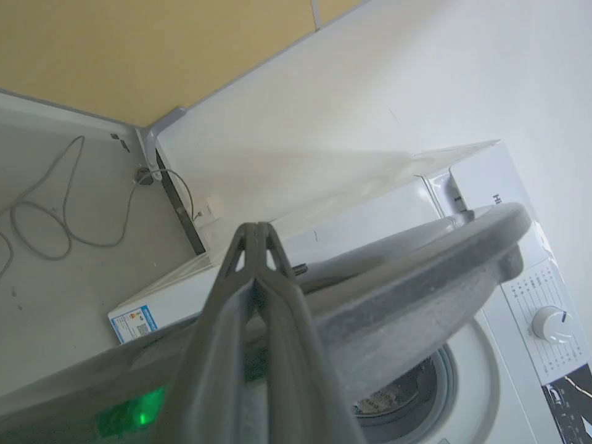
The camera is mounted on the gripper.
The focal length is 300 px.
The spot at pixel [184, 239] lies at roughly 43.7in from the camera.
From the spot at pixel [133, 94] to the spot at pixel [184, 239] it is 21.2in.
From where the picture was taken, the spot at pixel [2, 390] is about 17.3in away.
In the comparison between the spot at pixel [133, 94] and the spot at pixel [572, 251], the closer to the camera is the spot at pixel [133, 94].
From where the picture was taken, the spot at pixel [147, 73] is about 28.6in away.
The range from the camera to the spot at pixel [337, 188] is 42.4in.
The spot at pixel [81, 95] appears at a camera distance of 27.3in.
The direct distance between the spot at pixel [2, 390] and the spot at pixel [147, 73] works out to 29.0in.
